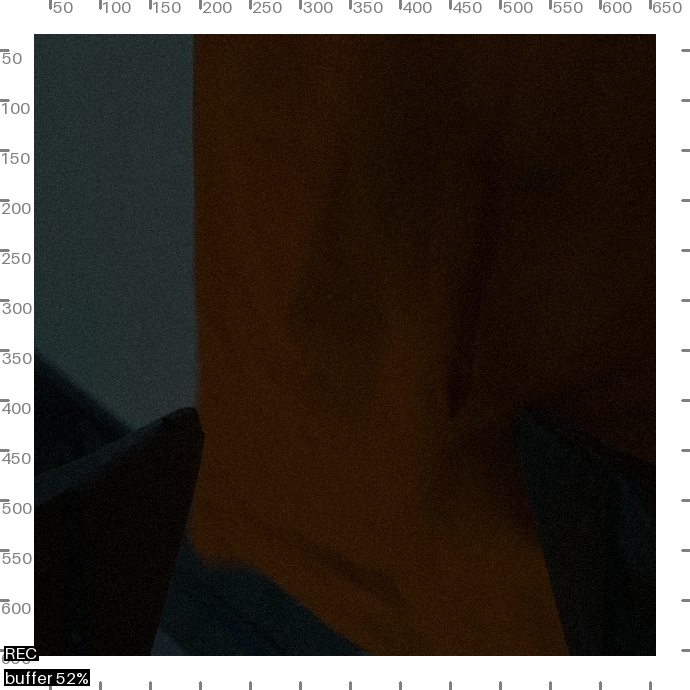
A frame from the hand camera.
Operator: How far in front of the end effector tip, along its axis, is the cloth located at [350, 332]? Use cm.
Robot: 2.3 cm
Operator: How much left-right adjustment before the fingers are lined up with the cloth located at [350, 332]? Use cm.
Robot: left by 0.3 cm
